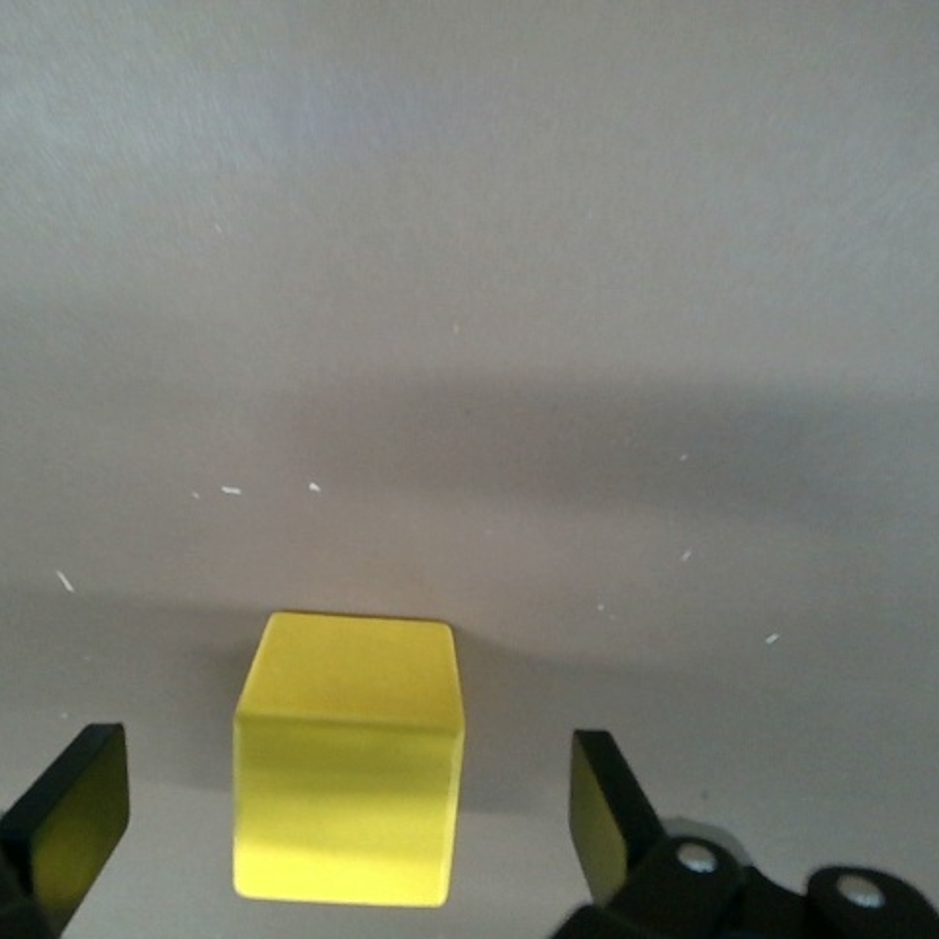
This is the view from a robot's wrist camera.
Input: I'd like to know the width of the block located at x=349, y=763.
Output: Around 0.050 meters across.
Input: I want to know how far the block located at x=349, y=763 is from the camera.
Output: Looks like 0.164 meters.
